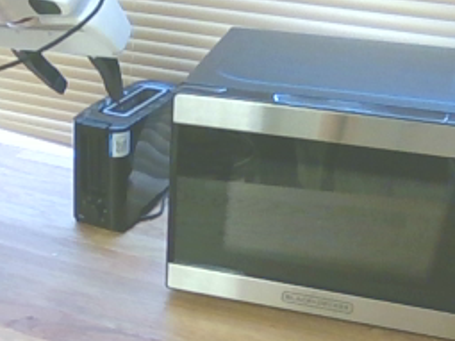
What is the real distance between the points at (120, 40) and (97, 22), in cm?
3.8
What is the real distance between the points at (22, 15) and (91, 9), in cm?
7.0
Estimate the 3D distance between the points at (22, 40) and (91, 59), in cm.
8.0
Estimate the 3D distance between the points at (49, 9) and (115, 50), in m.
0.083
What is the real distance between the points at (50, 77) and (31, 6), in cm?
17.8
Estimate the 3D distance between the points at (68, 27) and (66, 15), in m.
0.039
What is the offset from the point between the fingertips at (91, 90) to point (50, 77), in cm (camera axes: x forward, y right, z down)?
-1.0, -4.9, -1.3
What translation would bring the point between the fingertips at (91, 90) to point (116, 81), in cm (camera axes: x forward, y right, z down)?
-5.3, 3.2, 0.1
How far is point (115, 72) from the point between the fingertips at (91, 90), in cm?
7.1
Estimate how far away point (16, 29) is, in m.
0.764
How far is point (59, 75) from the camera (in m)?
0.871
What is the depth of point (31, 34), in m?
0.763
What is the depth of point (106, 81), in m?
0.808
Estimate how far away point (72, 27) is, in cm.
72.3
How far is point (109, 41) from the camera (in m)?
0.712
